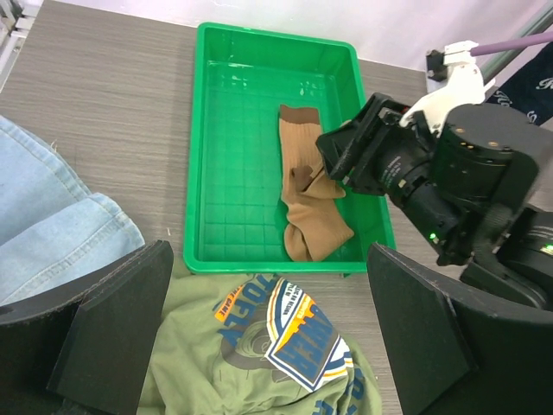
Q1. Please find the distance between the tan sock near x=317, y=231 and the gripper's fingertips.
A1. Around 288 millimetres to the tan sock near x=317, y=231.

